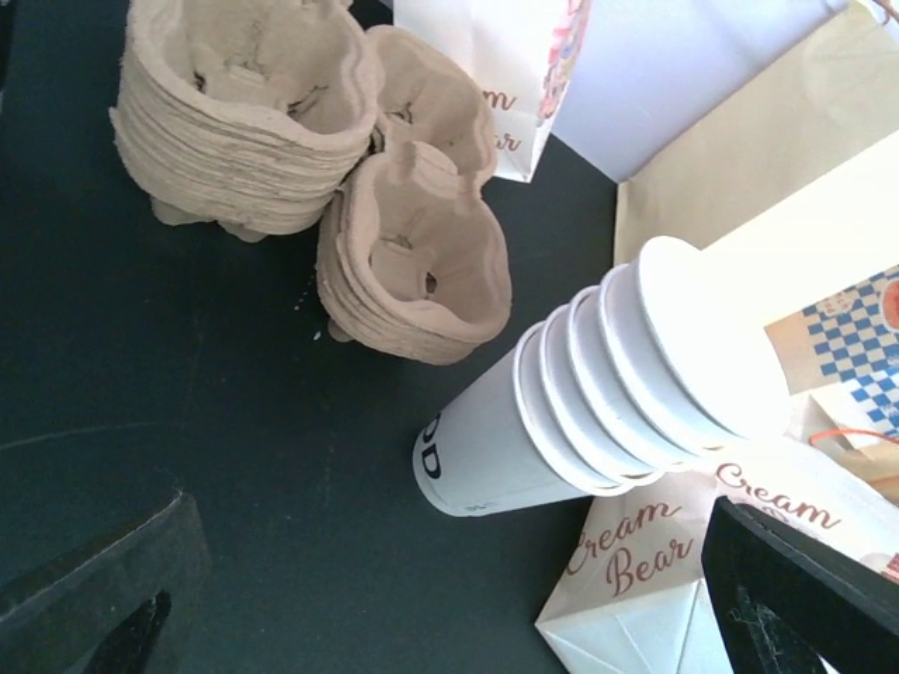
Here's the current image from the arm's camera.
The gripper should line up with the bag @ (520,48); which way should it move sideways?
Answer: right
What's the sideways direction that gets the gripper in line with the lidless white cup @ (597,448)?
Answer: right
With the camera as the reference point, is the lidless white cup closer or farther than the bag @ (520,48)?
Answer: closer
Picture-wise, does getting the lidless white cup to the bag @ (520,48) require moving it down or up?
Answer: up
